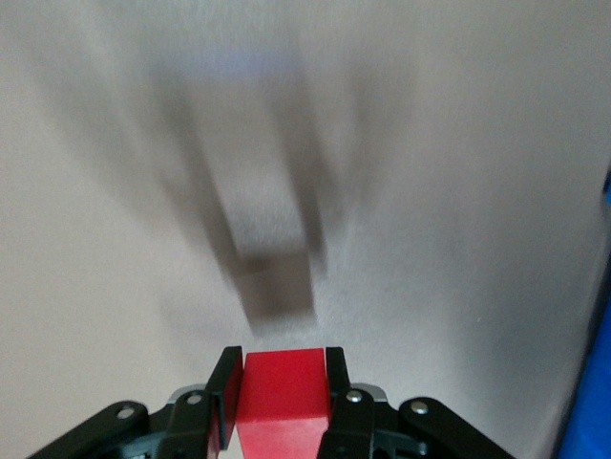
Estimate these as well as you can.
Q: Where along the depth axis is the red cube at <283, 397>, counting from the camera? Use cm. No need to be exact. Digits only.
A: 14
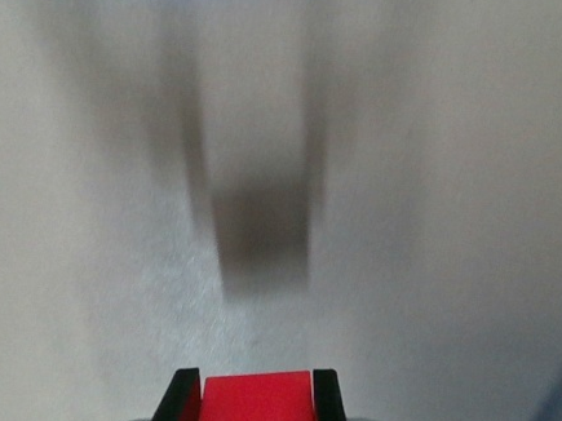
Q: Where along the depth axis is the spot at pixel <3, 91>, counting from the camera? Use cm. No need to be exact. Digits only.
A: 17
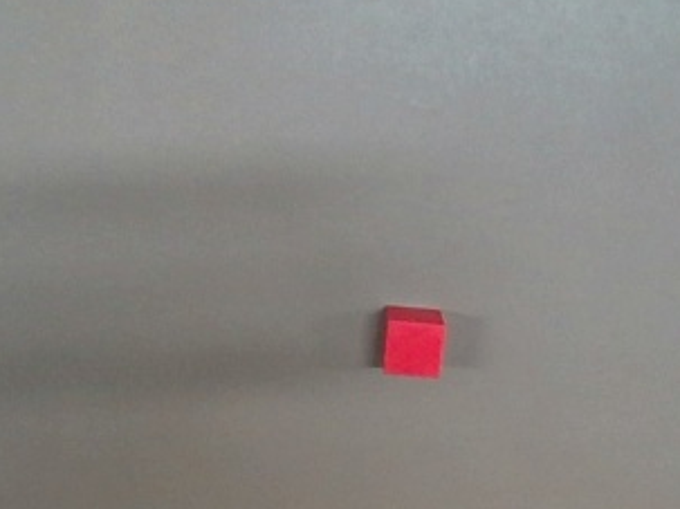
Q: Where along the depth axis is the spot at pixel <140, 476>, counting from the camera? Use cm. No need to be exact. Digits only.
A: 58
